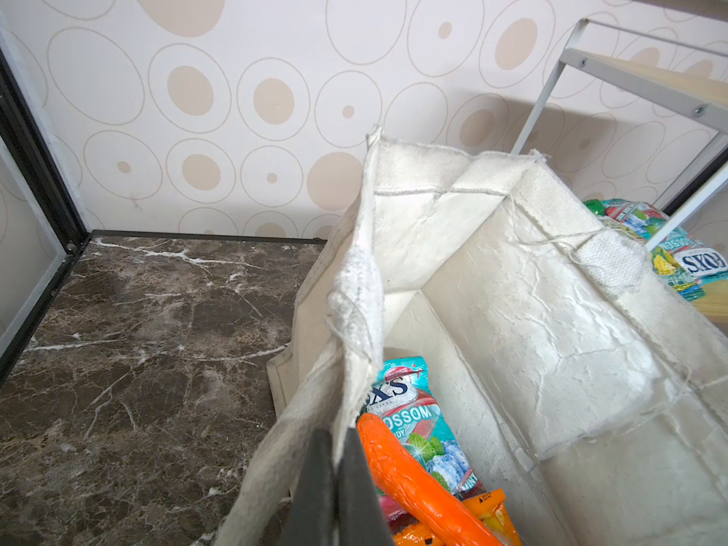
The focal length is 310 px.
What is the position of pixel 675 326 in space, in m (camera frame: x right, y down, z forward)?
(0.186, 0.030, 0.204)

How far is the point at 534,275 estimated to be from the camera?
0.244 m

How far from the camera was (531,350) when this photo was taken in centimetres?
25.3

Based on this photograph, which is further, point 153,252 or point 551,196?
point 153,252

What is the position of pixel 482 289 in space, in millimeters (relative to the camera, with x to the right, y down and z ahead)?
(102, 14, 278)

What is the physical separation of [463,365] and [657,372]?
0.442 feet

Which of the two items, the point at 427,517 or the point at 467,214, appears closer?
the point at 427,517

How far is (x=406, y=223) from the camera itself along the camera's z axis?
0.211 m

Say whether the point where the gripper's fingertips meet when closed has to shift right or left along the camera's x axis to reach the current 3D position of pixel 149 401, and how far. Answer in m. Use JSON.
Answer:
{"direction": "left", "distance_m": 0.229}

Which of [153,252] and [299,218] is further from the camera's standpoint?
[299,218]

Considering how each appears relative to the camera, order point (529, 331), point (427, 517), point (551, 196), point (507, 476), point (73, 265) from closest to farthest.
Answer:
point (427, 517), point (551, 196), point (529, 331), point (507, 476), point (73, 265)

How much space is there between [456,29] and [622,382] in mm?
433

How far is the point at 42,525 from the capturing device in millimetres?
231

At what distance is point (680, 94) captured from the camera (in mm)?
254

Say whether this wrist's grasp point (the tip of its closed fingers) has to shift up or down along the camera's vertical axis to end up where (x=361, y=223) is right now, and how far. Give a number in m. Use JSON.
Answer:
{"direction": "up", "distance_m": 0.069}

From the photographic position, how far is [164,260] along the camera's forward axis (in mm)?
449

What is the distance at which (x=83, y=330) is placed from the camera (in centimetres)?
34.7

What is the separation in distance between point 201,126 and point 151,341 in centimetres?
29.0

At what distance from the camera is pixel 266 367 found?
0.376m

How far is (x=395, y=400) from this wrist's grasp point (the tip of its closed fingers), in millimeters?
197

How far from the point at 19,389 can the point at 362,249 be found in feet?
1.403

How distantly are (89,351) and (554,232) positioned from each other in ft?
1.599

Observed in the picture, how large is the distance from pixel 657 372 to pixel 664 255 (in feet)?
0.820

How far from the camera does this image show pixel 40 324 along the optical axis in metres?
0.338

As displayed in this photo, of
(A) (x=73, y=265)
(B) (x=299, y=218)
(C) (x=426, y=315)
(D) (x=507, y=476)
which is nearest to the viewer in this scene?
(D) (x=507, y=476)

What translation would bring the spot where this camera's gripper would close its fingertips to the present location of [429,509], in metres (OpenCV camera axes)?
(0.052, 0.092, 0.110)

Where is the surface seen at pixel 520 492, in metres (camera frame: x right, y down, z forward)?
(0.127, 0.169, 0.265)
